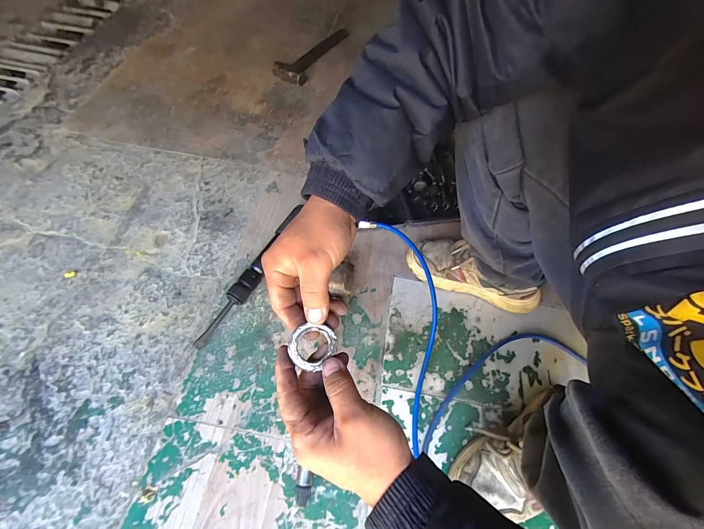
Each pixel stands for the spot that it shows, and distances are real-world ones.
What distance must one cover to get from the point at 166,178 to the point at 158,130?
0.690 ft

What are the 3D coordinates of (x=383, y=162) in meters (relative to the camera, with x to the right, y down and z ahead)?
(0.029, -0.095, 0.281)

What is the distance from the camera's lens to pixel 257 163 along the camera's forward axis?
2.778ft

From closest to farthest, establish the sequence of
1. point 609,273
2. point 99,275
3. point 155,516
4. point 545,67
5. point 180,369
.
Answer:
point 609,273 < point 545,67 < point 155,516 < point 180,369 < point 99,275

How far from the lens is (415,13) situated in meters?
0.270

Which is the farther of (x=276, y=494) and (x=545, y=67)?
(x=276, y=494)

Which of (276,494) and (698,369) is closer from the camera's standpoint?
(698,369)

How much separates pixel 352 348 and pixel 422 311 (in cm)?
17.3

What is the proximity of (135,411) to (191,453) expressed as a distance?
126mm

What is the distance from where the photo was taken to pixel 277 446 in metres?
0.511

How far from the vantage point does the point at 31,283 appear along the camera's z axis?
0.642m

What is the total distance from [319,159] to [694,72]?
24.6 centimetres

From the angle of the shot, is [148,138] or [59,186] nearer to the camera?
[59,186]

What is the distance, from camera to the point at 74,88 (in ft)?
3.360

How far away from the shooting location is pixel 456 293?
67.4 centimetres

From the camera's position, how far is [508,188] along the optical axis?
345 mm

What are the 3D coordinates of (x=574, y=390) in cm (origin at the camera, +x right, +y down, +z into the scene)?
(17.2, 9.7, 23.5)

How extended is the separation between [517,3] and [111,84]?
1.284m

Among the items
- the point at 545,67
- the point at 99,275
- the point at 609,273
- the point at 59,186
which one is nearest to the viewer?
the point at 609,273

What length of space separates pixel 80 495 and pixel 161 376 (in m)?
0.187

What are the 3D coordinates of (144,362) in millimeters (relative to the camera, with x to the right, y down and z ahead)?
(-387, 183, 568)

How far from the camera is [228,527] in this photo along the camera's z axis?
1.502ft

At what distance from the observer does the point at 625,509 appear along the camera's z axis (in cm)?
16.9
